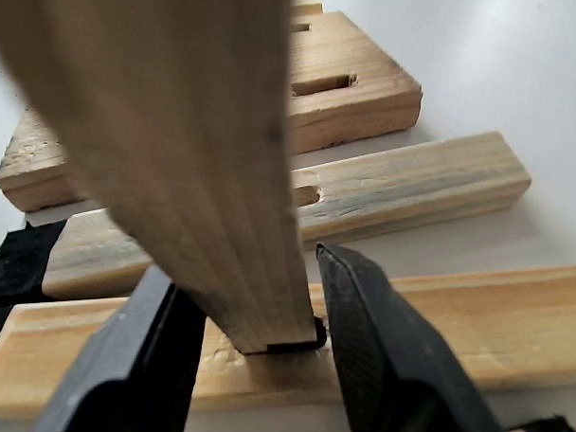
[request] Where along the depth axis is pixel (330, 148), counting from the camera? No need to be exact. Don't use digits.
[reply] eighteen centimetres
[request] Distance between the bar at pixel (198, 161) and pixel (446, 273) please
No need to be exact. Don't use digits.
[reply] thirteen centimetres
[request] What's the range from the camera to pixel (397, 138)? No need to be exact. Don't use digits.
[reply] nineteen centimetres
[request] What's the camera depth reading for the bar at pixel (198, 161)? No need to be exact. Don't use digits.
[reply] four centimetres
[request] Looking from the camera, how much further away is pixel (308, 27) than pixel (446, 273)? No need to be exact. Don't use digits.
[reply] eleven centimetres
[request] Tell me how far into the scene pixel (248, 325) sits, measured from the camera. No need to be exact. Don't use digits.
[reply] eight centimetres
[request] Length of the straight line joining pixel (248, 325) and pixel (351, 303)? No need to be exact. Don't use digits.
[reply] three centimetres
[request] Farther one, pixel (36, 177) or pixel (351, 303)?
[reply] pixel (36, 177)
